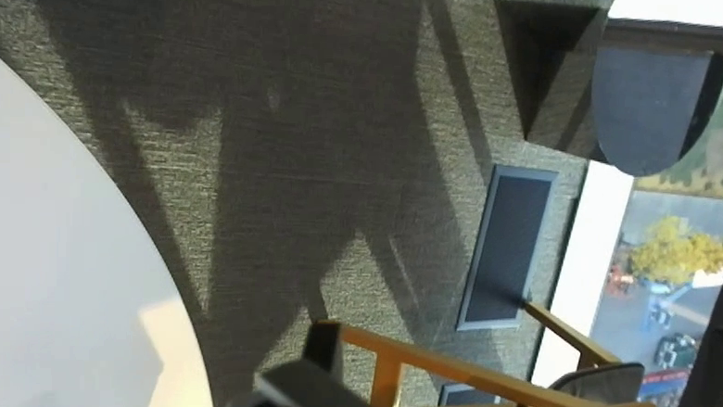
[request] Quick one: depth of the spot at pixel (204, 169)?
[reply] Maybe 1.27 m.
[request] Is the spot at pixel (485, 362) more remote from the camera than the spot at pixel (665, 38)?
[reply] yes
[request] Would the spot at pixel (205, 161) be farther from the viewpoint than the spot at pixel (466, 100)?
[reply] no
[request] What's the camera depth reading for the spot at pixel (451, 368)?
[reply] It's about 1.36 m away.
